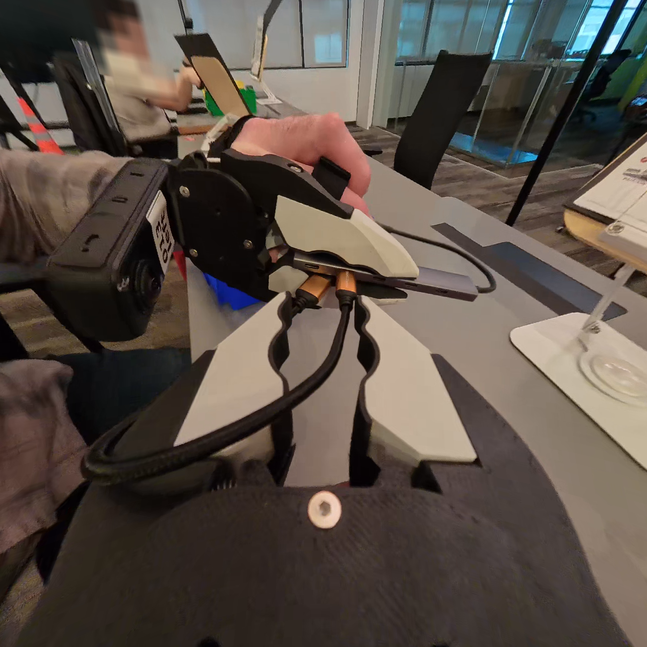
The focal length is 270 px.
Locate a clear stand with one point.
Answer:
(560, 353)

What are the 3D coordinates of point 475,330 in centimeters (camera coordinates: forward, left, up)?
(42.8, -24.0, -1.1)

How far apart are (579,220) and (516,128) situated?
4919 millimetres

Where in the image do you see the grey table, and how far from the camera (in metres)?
(516, 388), 0.356 metres

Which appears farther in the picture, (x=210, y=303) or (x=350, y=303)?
(x=210, y=303)

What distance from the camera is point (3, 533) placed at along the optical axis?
0.207m

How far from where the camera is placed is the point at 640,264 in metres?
0.279

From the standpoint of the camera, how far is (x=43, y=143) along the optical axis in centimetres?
240.6

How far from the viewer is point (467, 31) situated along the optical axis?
4388 millimetres

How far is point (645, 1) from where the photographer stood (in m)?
3.602

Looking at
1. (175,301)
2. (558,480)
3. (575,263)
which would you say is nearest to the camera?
(558,480)

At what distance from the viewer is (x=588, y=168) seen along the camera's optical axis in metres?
3.106

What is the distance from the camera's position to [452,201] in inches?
31.13

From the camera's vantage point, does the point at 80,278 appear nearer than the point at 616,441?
Yes

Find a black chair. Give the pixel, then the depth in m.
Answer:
(441, 112), 1.081 m

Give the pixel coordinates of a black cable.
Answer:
[245,420]

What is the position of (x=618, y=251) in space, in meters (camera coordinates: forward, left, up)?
(0.292, -0.317, 0.078)

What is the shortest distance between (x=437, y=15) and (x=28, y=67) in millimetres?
5302

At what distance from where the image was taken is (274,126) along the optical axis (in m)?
0.161

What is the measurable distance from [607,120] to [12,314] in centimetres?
760.0

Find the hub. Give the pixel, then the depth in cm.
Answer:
[444, 281], 17.4 cm

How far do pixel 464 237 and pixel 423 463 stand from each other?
0.695m
